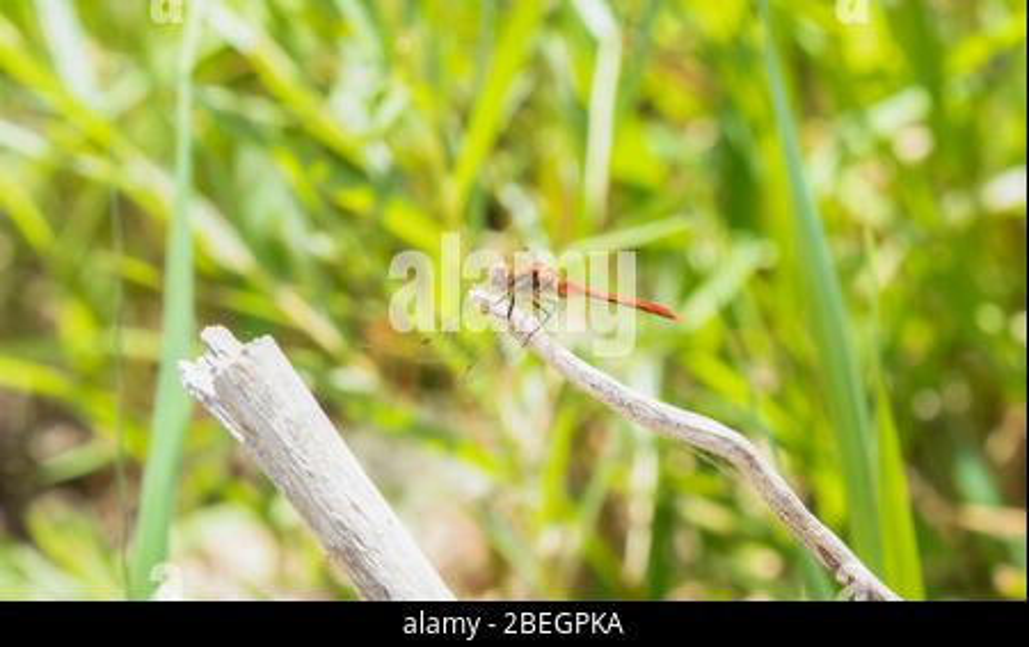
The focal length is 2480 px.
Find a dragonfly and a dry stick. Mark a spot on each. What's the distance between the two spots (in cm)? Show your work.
Dragonfly: at (563, 289), depth ~ 56.6 cm
Dry stick: at (694, 437), depth ~ 45.7 cm
Difference in the image plane ~ 3.6 cm
Depth difference = 56.6 - 45.7 = 10.9 cm
Straight-line distance = sqrt(difference in the image plane**2 + depth difference**2) = sqrt(3.6**2 + 10.9**2) = 11.5 cm
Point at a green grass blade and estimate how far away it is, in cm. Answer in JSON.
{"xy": [892, 476], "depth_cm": 57.1}
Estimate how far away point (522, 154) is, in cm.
83.3
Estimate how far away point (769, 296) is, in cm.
80.1
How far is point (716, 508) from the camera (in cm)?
79.9
